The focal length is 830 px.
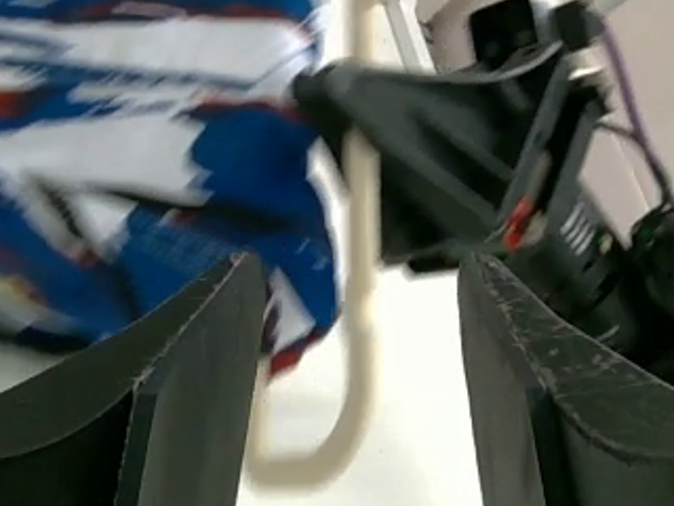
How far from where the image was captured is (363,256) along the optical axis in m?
0.274

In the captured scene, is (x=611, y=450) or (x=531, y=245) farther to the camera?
(x=531, y=245)

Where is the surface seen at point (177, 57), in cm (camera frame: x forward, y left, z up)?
(31.2, 6.0, 7.4)

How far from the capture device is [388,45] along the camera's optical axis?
920 millimetres

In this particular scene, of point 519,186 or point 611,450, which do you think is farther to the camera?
point 519,186

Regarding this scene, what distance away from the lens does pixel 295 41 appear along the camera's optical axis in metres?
0.305

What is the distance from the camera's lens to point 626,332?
35.1cm

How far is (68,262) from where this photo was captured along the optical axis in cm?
31.9

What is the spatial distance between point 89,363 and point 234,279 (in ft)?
0.120

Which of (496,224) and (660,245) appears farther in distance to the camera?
(660,245)

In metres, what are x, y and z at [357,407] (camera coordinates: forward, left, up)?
(0.256, -0.006, -0.047)

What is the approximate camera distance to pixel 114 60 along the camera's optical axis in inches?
12.49

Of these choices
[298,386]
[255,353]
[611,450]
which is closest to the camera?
[611,450]

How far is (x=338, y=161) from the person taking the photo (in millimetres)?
287

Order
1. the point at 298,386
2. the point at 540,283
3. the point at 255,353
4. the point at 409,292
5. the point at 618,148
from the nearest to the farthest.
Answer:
the point at 255,353
the point at 540,283
the point at 298,386
the point at 409,292
the point at 618,148

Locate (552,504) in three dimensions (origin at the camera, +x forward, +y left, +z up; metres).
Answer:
(0.068, -0.018, -0.021)

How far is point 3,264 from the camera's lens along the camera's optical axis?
32.0cm

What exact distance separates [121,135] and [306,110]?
77mm

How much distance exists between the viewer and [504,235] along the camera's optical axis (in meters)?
0.293

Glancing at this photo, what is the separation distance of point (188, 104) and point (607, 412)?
10.03 inches

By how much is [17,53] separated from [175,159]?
81mm

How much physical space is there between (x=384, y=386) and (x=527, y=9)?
34.2 cm
